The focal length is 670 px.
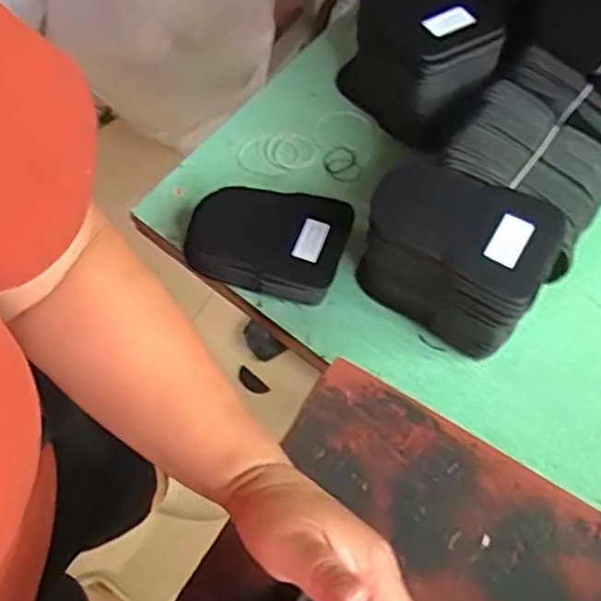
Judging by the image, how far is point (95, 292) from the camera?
38.5 centimetres

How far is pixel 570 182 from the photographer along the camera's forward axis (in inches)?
22.04

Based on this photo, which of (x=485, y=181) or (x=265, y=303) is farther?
(x=265, y=303)

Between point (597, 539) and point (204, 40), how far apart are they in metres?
1.17

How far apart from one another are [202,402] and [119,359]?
0.05 m

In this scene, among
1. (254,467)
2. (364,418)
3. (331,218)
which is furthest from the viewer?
(331,218)

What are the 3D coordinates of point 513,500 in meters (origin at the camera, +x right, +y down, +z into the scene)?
(0.142, 0.132, 0.451)

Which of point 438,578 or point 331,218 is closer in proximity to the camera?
point 438,578

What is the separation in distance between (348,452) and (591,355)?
0.25 m

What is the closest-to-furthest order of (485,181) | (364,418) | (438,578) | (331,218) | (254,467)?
(254,467) → (438,578) → (364,418) → (485,181) → (331,218)

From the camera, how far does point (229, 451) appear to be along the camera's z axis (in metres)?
0.38

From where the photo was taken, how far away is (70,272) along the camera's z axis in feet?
1.25

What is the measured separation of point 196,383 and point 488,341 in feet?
0.83

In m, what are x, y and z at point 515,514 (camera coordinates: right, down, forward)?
(0.141, 0.141, 0.447)

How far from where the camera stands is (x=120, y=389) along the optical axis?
38.5cm

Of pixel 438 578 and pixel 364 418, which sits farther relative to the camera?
pixel 364 418

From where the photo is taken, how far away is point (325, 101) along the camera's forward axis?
69.6 centimetres

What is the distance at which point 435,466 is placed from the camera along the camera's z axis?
1.516 ft

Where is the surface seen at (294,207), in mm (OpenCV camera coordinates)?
(-5, -83, 597)

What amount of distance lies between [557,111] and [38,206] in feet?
1.52

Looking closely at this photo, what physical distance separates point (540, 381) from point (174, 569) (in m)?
0.84

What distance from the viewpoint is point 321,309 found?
60.0 cm

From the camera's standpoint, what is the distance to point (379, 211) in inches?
19.92
